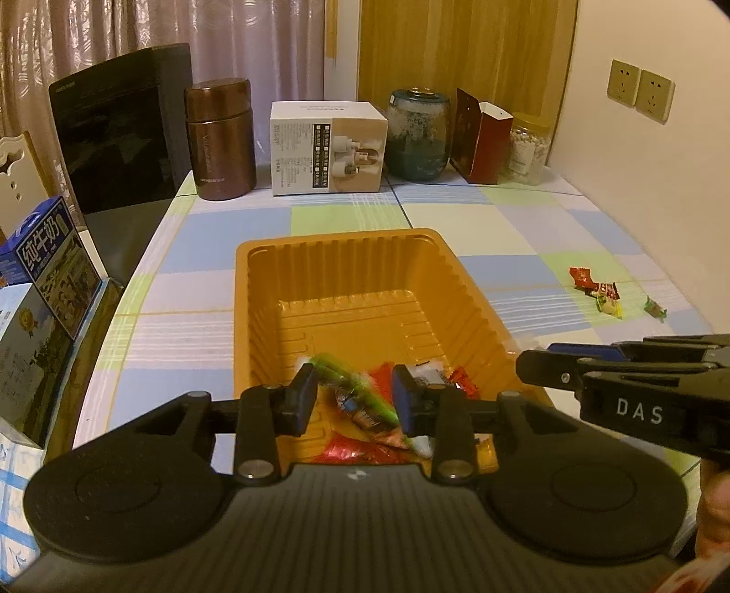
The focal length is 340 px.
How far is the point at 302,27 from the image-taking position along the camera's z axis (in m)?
1.078

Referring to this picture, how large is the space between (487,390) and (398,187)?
419mm

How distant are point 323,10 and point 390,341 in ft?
4.466

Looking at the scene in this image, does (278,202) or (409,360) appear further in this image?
(278,202)

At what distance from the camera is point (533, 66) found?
1.882 ft

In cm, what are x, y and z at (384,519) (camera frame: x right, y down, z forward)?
(0.5, 3.9, 4.7)

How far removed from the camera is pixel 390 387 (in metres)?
0.261

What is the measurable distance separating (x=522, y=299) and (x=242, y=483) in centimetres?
39.7

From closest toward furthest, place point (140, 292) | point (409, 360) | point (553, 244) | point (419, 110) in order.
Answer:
point (409, 360), point (140, 292), point (553, 244), point (419, 110)

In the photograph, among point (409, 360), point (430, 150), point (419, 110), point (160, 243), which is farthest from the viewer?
point (430, 150)

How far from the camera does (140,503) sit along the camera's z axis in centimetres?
4.3

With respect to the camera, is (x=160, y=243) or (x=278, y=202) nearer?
(x=160, y=243)

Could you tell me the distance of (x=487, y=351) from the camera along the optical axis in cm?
26.9

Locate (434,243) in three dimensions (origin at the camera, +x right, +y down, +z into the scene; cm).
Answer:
(8.4, -4.8, 35.6)

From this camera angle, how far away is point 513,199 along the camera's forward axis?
0.581 m

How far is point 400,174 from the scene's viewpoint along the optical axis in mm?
605

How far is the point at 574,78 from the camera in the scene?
572 mm

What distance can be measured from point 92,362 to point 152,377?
60.0 centimetres

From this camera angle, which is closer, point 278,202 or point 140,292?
point 140,292

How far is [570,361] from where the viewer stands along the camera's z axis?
13.8 centimetres

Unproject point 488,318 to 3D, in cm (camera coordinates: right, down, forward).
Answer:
(11.3, 2.6, 27.4)

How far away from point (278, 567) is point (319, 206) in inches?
20.36

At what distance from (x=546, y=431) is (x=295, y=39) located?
4.976 feet
